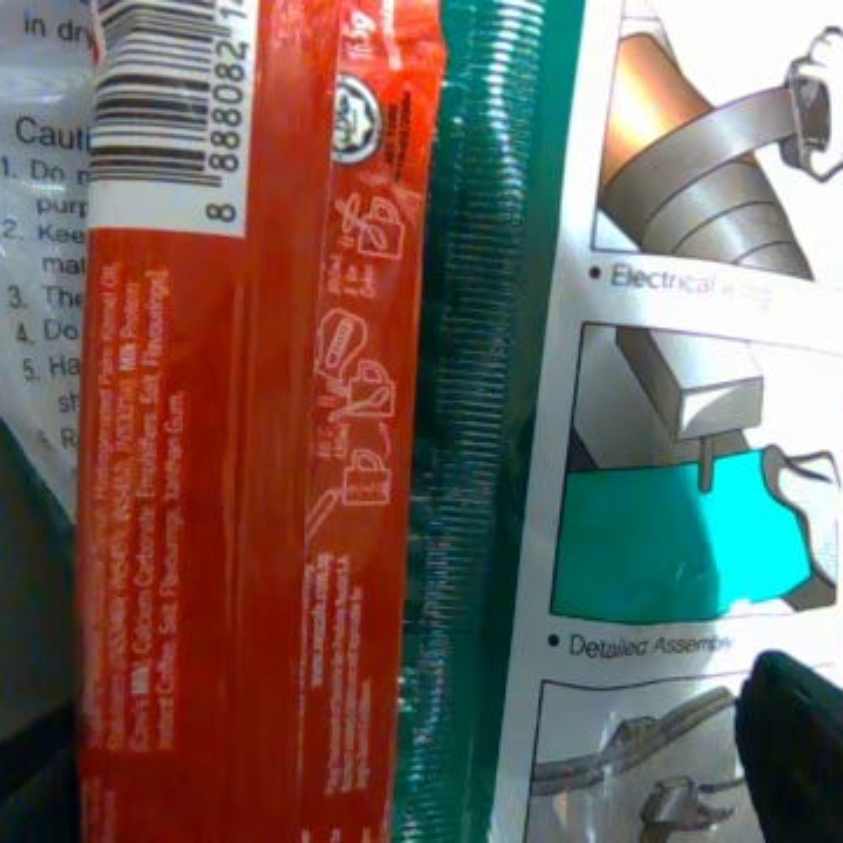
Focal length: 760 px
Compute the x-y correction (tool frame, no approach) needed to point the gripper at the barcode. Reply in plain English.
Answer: 2.5 cm to the left and 6.5 cm up to line up with the barcode.
